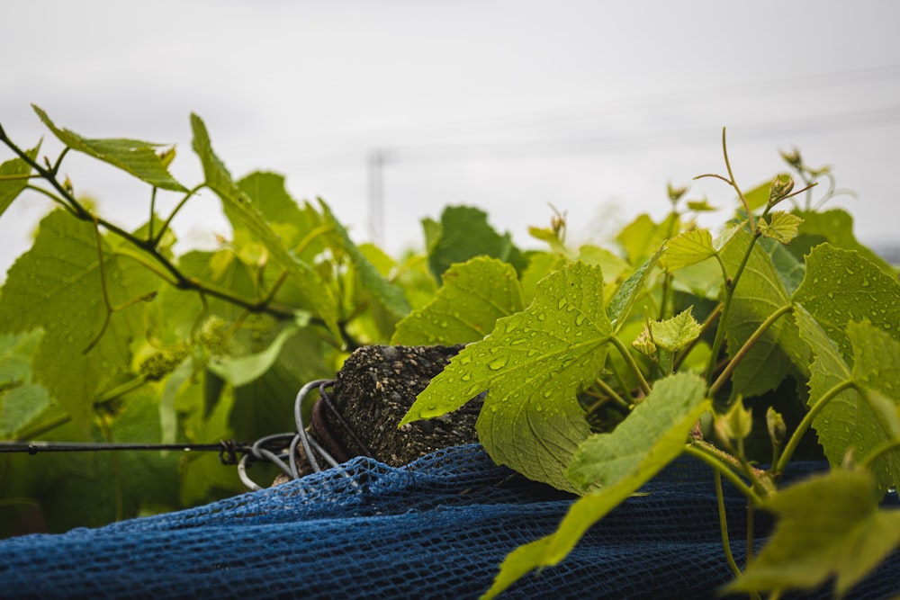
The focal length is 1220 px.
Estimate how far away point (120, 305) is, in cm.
94.9
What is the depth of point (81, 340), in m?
0.932
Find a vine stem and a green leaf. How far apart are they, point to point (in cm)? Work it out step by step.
Vine stem: at (724, 524), depth ≈ 59.9 cm
Green leaf: at (532, 376), depth ≈ 63.9 cm
Gap across the image ≈ 11.5 cm
Depth gap = 63.9 − 59.9 = 4.0 cm
Distance = √(gap across the image² + depth gap²) = √(11.5² + 4.0²) = 12.2 cm
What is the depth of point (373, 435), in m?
0.713
